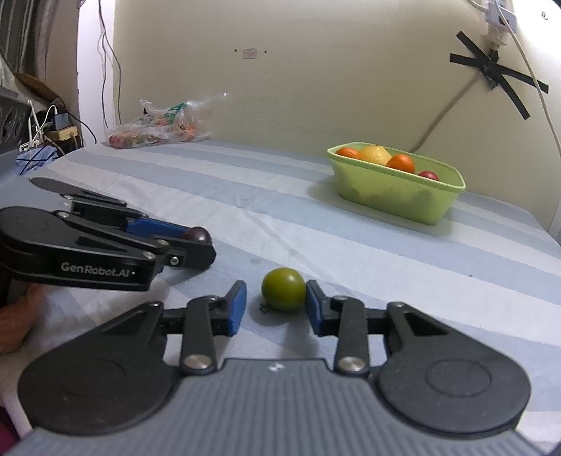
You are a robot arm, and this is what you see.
1. How much farther into the scene does point (58, 164) lie than point (167, 224)?
[A] 13 centimetres
[B] 3 centimetres
[C] 7 centimetres
[D] 27 centimetres
[D] 27 centimetres
2. From this vantage point, how far off is point (344, 105)?
[A] 28 centimetres
[B] 46 centimetres
[B] 46 centimetres
3. Does point (196, 246) lie farther from the camera than point (391, 193)?
[A] No
[B] Yes
[A] No
4. distance from point (196, 246) to point (58, 164)?
[A] 35 centimetres
[B] 57 centimetres
[B] 57 centimetres
5. In terms of distance to the camera, which is greater: point (110, 188) or point (107, 174)?
[A] point (110, 188)
[B] point (107, 174)
[B] point (107, 174)
